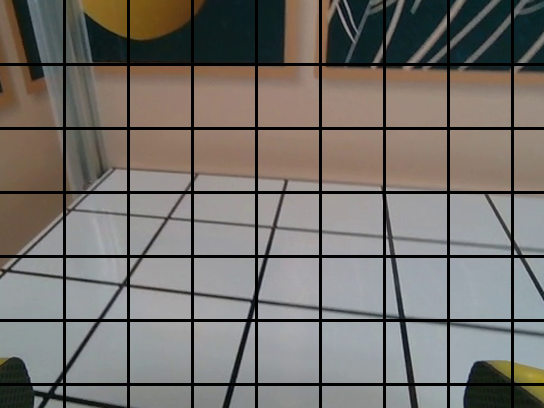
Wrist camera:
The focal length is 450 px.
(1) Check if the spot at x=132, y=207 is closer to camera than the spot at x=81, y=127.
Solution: Yes.
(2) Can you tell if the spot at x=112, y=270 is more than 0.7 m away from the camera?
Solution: No.
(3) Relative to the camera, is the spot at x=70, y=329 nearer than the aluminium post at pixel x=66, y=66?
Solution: Yes.
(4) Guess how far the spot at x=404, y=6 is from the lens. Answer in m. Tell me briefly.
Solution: 0.428 m or so.
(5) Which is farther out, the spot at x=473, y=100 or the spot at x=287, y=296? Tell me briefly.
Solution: That's the spot at x=473, y=100.
